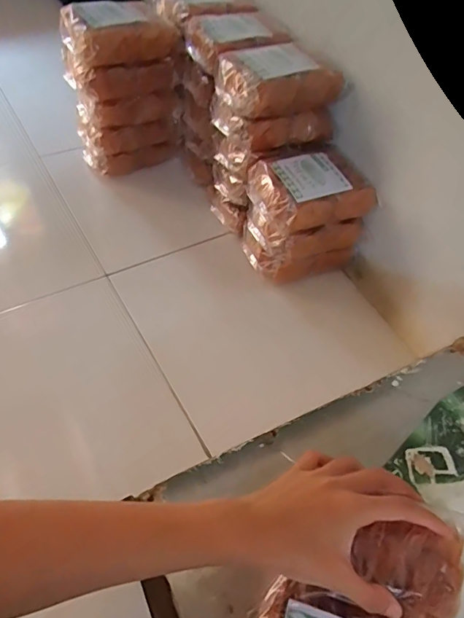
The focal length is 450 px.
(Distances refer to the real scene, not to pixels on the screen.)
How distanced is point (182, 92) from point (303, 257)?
0.435 m

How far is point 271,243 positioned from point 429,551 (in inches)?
19.47

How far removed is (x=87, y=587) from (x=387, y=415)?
12.34 inches

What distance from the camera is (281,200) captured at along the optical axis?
2.244 feet

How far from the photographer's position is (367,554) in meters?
0.331

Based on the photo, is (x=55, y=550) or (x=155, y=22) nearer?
(x=55, y=550)

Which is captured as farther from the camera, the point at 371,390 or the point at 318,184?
the point at 318,184

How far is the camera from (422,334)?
0.711m

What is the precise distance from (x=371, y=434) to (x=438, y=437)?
0.210ft

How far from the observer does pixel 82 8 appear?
814mm

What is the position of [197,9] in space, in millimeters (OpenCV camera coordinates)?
(-64, -553, 838)

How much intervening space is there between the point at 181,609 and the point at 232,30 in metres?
0.838

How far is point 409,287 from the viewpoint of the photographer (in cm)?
72.7

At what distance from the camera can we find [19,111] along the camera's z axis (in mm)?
1426

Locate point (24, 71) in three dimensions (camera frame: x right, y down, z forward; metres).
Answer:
(-0.588, -0.675, 1.289)

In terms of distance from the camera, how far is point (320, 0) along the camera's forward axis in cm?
113.2

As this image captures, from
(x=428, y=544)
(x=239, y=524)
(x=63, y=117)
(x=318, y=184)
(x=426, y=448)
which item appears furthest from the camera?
(x=63, y=117)

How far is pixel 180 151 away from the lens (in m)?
1.004

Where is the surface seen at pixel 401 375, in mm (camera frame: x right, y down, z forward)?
(180, 71, 483)

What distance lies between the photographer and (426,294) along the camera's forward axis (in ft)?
2.304

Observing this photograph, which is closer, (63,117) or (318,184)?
(318,184)

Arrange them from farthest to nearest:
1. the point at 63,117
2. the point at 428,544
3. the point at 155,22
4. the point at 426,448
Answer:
the point at 63,117 > the point at 155,22 > the point at 426,448 > the point at 428,544

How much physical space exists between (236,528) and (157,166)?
86.3 cm
